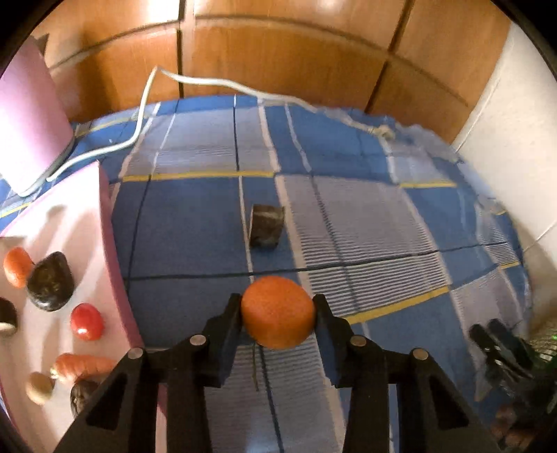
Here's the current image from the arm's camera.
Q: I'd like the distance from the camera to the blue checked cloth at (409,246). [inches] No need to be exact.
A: 8 in.
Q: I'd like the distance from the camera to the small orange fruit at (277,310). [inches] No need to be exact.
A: 4 in.
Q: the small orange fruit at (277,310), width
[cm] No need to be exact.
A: 4 cm.
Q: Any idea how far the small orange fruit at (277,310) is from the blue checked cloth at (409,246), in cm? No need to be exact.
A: 18 cm.
